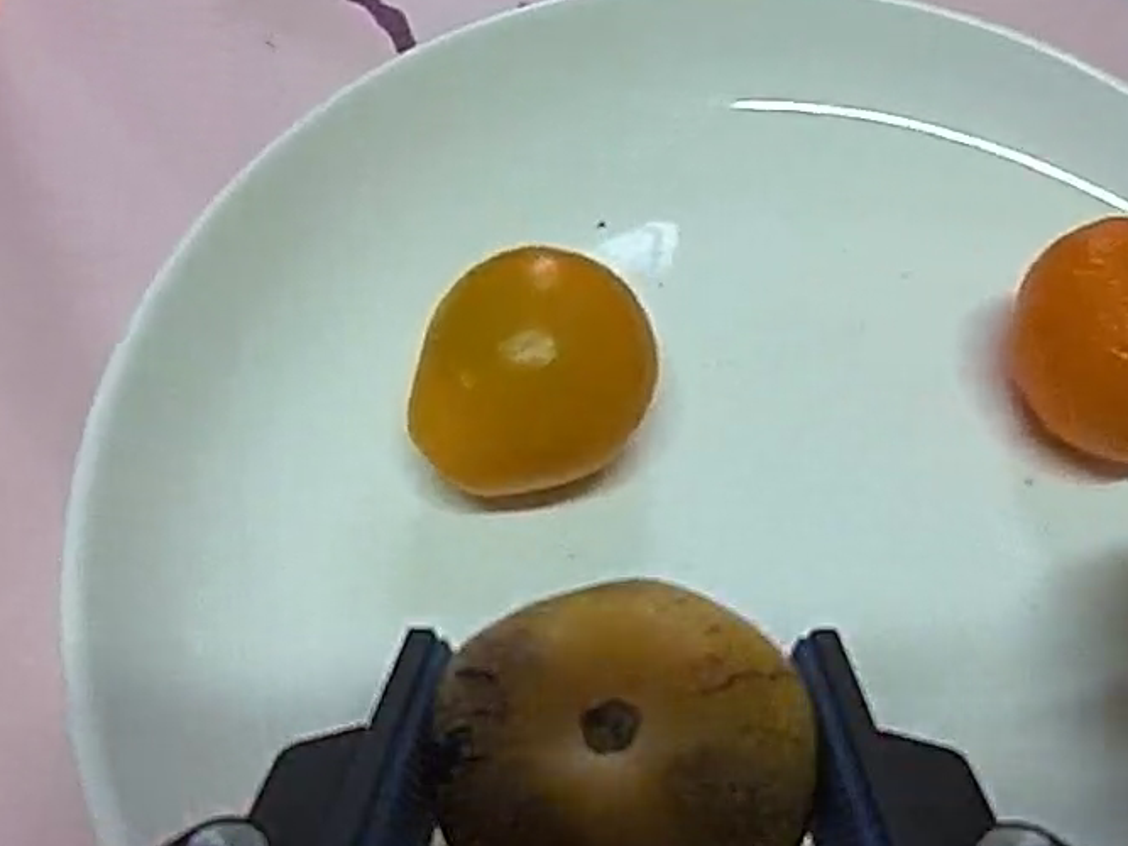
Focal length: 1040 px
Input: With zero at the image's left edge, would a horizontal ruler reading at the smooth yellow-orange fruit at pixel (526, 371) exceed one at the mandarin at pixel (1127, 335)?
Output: no
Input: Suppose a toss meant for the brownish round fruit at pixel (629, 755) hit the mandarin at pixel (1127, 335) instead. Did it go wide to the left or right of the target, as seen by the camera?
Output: right
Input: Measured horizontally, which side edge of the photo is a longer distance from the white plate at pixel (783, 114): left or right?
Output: left
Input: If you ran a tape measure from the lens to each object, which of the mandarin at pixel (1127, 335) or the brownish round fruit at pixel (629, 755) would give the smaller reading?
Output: the brownish round fruit
